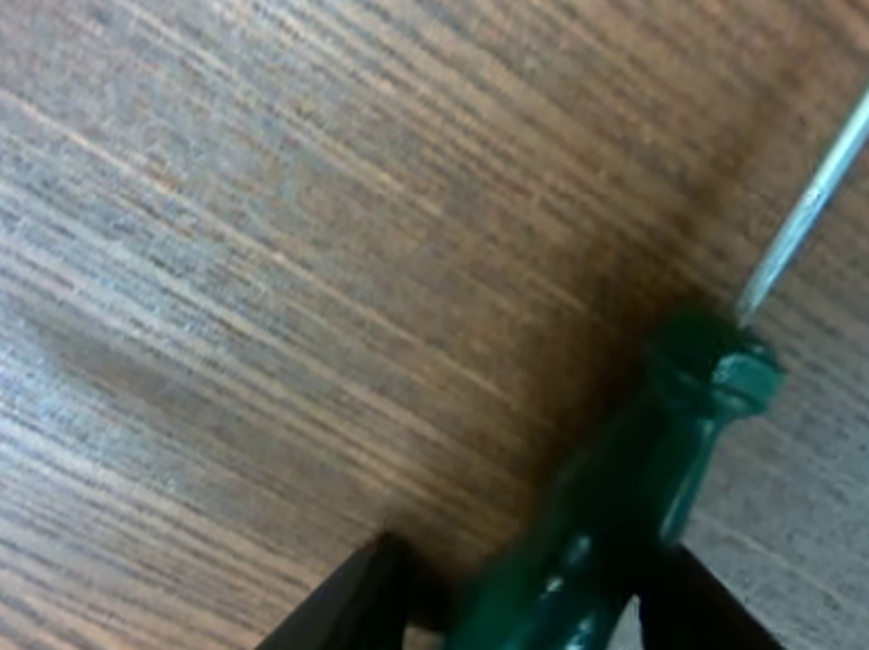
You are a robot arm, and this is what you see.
**Question:** To center the gripper's aim on the screwdriver located at x=608, y=515, which vertical direction in the camera picture? Answer in a sentence.
**Answer:** Pointing the TCP at the screwdriver located at x=608, y=515 means moving it in the image up.

**Question:** Which way is the screwdriver located at x=608, y=515, left or right of the gripper jaws? Answer in a sentence.
**Answer:** The screwdriver located at x=608, y=515 is positioned to the gripper's right.

